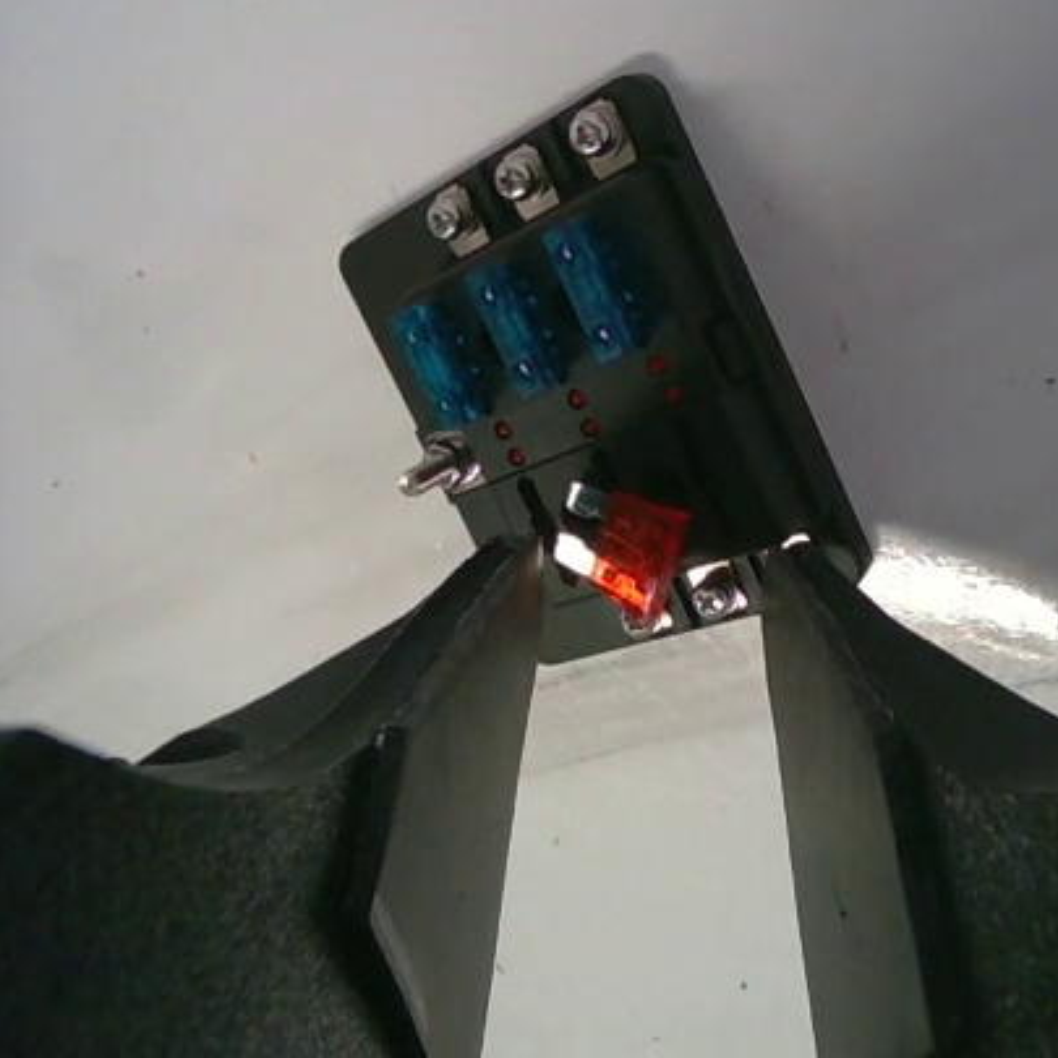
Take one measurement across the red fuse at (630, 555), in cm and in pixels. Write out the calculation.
Physical span ≈ 1.2 cm
Opposite edges: (598, 545), (675, 569)
Span in pixels = √((675 − 598)² + (569 − 545)²) = 81 px
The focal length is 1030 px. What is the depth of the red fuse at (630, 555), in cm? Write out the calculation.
Depth = focal length × physical span / span in pixels = 1030 × 1.2 / 81 = 15.3 cm
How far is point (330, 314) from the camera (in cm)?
19.4
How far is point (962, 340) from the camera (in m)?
0.145
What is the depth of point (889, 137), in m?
0.140
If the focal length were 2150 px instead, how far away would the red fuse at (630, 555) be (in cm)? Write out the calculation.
Depth = focal length × physical span / span in pixels = 2150 × 1.2 / 81 = 31.9 cm
